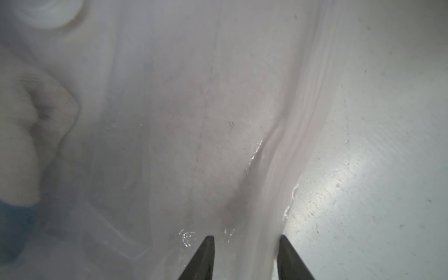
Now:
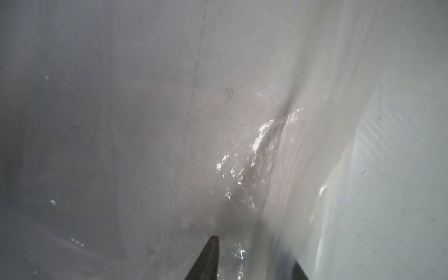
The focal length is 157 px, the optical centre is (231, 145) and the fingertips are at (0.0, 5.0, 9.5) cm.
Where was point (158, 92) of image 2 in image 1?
[179, 123]
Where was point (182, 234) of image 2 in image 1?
[194, 227]
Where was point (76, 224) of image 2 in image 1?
[119, 217]
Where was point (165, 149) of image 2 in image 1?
[184, 165]
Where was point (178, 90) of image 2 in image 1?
[192, 121]
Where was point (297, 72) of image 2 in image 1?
[281, 109]
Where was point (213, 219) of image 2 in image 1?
[218, 219]
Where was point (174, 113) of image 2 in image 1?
[190, 138]
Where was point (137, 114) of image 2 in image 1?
[164, 139]
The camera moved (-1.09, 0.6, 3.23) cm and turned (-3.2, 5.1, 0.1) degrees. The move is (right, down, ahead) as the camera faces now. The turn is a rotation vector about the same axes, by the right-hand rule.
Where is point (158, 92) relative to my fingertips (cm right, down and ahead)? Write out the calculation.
In image 1: (179, 123)
Lens distortion: small
Without the rotation = (179, 123) rotated by (3.2, -5.1, -0.1) degrees = (162, 113)
Parallax in y = 113 − 92 = 21 px
Pixels from centre = 113 − 145 = -32 px
Depth = (focal length × move down − pixels from centre × move ahead) ÷ parallax = (157 × 0.6 − (-32) × 3.23) ÷ 21 = (94.2 − (-103.36)) ÷ 21 = 197.56 ÷ 21 = 9.4 cm
Right of the camera ≈ -4.4 cm
Down from the camera ≈ -3.0 cm
Offset = (right, down, depth) − fingertips = (-4.4, -3.0, 9.4) − (0.0, 5.0, 9.5) = (-4.4, -8.0, -0.1) cm
Would the fingertips close on that exact spot? no
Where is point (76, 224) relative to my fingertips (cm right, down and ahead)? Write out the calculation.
In image 1: (119, 217)
Lens distortion: small
Without the rotation = (119, 217) rotated by (3.2, -5.1, -0.1) degrees = (100, 211)
Parallax in x = 100 − 76 = 24 px
Pixels from centre = 100 − 231 = -131 px
Depth = (focal length × move right − pixels from centre × move ahead) ÷ parallax = (157 × (-1.09) − (-131) × 3.23) ÷ 24 = (-171.13 − (-423.13)) ÷ 24 = 252 ÷ 24 = 10.5 cm
Right of the camera ≈ -10.5 cm
Down from the camera ≈ 4.9 cm
Offset = (right, down, depth) − fingertips = (-10.5, 4.9, 10.5) − (0.0, 5.0, 9.5) = (-10.5, -0.1, 1.0) cm
Would the fingertips close on that exact spot? no
